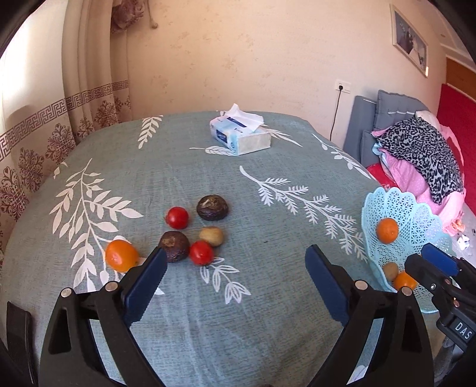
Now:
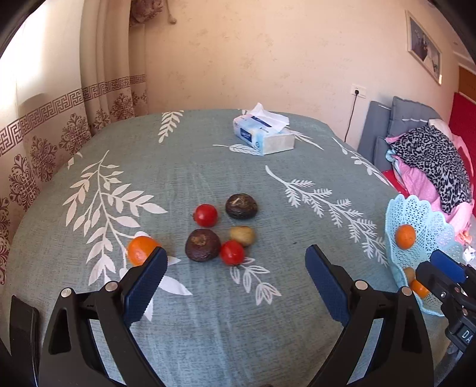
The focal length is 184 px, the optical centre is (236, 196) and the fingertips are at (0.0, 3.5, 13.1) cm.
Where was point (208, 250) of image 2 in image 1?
[177, 251]
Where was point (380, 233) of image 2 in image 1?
[359, 228]
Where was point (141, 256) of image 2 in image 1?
[117, 259]
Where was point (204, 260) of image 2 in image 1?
[174, 261]
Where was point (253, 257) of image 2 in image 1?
[223, 257]
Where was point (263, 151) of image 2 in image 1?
[238, 151]
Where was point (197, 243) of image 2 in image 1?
[167, 245]
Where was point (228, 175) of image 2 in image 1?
[201, 177]
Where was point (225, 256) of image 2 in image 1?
[194, 256]
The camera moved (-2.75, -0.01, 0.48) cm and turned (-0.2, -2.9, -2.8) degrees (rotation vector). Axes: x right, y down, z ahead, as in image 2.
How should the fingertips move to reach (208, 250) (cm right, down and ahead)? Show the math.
Match in image 1: (177, 251)
Lens distortion: too large to triangulate
Depth ≈ 18.0 cm
Right of the camera = (x - centre x) × depth / focal length = (208 - 236) × 18.0 / 184 = -2.7 cm
Down from the camera = (y - centre y) × depth / focal length = (250 - 196) × 18.0 / 184 = 5.3 cm
Offset = (right, down, depth) - fingertips = (-2.7, 5.3, 18.0) - (0.0, 3.5, 13.1) = (-2.7, 1.8, 4.9) cm
Between the fingers? no
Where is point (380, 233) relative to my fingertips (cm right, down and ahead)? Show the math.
Match in image 1: (359, 228)
Lens distortion: too large to triangulate
Depth ≈ 22.5 cm
Right of the camera ≈ 23.4 cm
Down from the camera ≈ 5.9 cm
Offset = (right, down, depth) - fingertips = (23.4, 5.9, 22.5) - (0.0, 3.5, 13.1) = (23.4, 2.4, 9.4) cm
Between the fingers? no
